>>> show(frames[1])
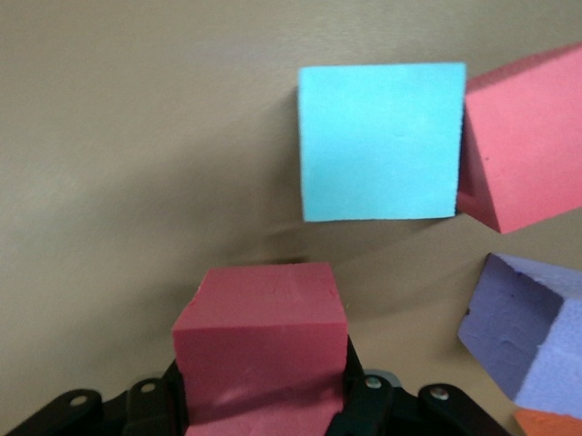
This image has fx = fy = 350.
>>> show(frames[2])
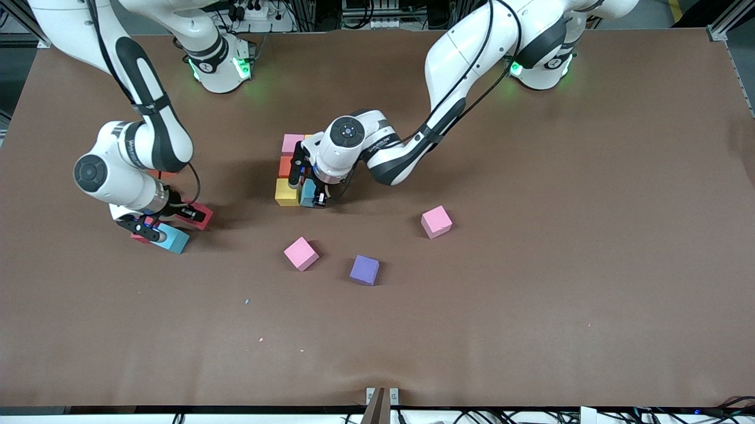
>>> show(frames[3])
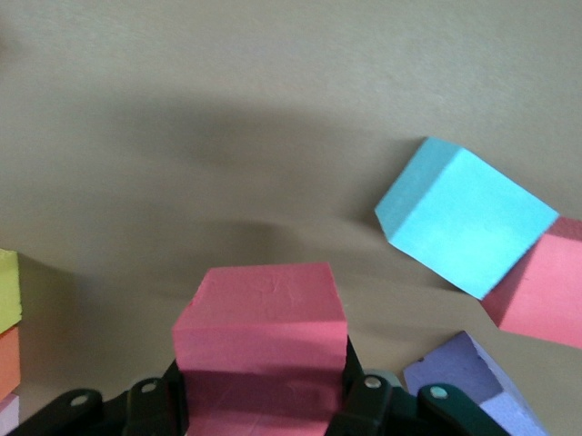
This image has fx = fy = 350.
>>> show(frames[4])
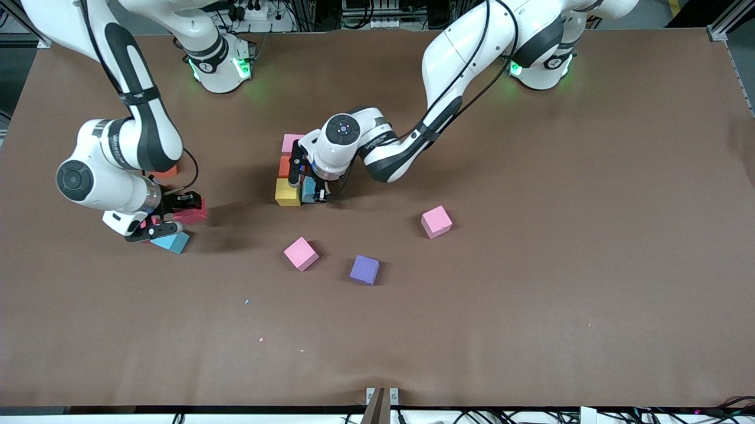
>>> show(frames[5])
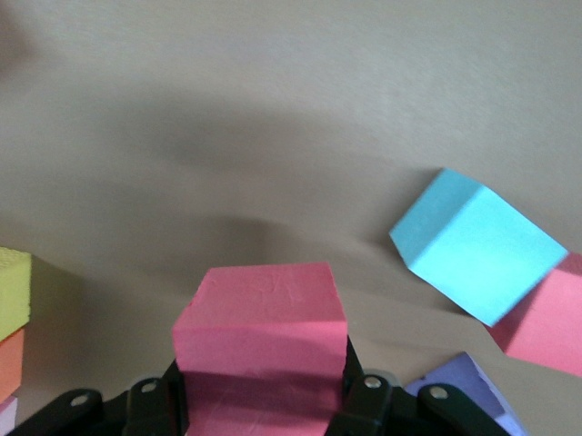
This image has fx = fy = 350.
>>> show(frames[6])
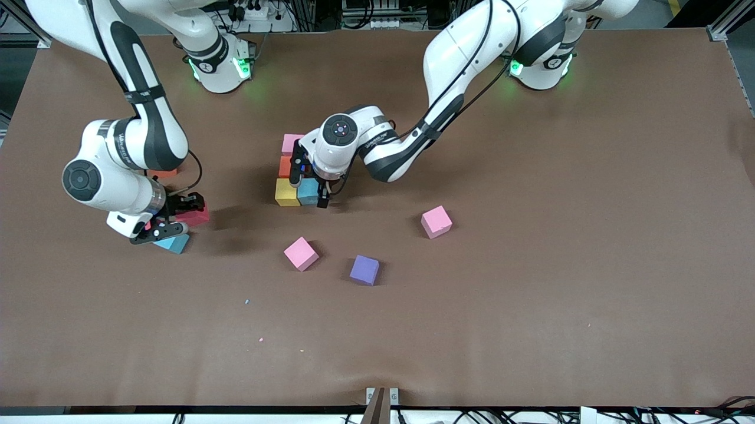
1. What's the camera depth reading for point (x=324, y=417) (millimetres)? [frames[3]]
roughly 128 mm
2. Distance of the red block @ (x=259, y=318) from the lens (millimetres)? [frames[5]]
roughly 124 mm
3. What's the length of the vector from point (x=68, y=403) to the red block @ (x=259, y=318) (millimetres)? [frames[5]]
roughly 61 mm
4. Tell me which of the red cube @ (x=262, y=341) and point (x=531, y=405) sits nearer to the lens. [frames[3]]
the red cube @ (x=262, y=341)
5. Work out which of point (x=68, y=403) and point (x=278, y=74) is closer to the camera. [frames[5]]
point (x=68, y=403)
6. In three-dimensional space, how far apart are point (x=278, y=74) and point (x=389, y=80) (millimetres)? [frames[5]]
roughly 69 mm
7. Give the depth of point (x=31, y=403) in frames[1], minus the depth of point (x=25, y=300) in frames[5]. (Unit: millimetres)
-43 mm
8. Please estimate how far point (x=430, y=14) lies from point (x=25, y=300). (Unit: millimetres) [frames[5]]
roughly 354 mm
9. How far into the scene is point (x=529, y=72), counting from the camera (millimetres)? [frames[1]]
roughly 124 mm
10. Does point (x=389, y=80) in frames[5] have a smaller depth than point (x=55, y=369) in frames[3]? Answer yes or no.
yes
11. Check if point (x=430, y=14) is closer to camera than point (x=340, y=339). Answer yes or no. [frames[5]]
no
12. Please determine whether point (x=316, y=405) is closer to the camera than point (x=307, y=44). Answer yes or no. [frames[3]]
yes
